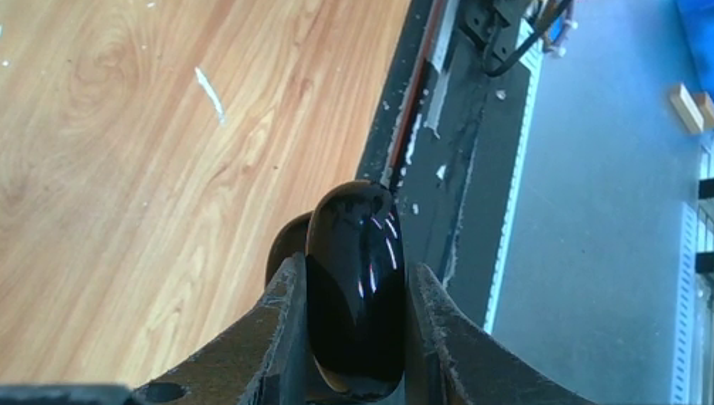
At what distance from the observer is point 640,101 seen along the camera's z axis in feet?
2.401

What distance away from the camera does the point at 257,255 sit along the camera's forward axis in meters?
0.351

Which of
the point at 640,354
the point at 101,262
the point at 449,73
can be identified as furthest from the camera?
the point at 640,354

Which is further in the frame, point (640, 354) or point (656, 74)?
point (656, 74)

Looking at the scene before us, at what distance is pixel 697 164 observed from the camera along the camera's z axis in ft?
2.727

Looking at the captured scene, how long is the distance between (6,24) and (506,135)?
381mm

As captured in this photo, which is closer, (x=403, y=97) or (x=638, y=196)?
(x=403, y=97)

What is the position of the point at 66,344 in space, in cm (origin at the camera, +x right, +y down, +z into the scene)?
(-13.1, 6.4, 27.7)

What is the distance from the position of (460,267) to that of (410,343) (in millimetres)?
345

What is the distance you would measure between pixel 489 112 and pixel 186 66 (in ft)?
0.891

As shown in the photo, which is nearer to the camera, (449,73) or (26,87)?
(26,87)

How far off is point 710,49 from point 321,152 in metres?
0.714

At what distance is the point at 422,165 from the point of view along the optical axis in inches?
17.94

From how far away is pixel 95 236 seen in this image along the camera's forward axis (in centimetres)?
29.2

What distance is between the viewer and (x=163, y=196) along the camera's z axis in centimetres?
31.8

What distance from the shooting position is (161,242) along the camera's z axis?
314 millimetres

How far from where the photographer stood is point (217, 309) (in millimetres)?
330

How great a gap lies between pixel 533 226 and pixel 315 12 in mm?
269

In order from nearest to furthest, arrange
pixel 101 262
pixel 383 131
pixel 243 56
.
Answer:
pixel 101 262 < pixel 243 56 < pixel 383 131

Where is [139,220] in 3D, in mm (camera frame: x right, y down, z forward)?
(-108, 9, 308)

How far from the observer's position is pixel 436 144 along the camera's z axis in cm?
46.9

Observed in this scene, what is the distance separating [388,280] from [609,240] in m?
0.557

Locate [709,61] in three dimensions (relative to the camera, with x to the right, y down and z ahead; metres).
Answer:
(0.498, -0.199, 0.854)
